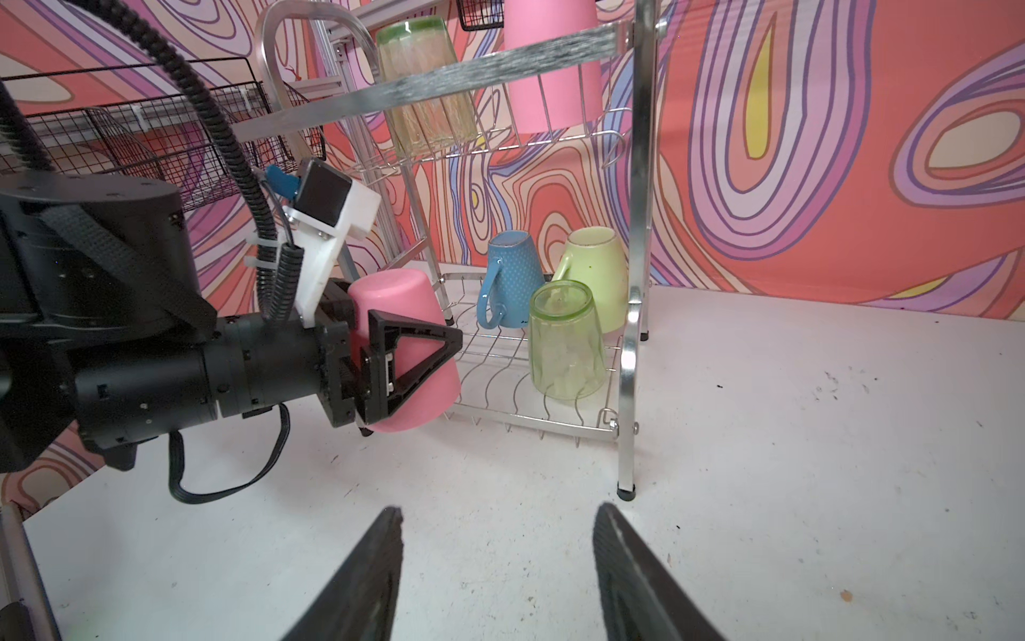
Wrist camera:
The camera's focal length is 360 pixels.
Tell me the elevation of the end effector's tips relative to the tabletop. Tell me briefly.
The tool tip's height over the tabletop is 22.9 cm.

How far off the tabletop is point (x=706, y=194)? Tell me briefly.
Relative to the tabletop, the height of point (x=706, y=194) is 12.7 cm.

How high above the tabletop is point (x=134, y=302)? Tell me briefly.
Point (x=134, y=302) is 27.1 cm above the tabletop.

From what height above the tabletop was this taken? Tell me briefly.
The lens's height over the tabletop is 32.0 cm.

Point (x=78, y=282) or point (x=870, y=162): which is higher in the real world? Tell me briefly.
The one that's higher is point (x=78, y=282).

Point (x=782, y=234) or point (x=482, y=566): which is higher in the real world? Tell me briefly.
The one that's higher is point (x=782, y=234).

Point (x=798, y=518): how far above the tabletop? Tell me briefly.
Relative to the tabletop, the height of point (x=798, y=518) is 0.0 cm.

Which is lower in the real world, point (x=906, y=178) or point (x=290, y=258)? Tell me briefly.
Of point (x=906, y=178) and point (x=290, y=258), point (x=906, y=178) is lower.

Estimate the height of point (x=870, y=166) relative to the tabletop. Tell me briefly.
Point (x=870, y=166) is 15.5 cm above the tabletop.

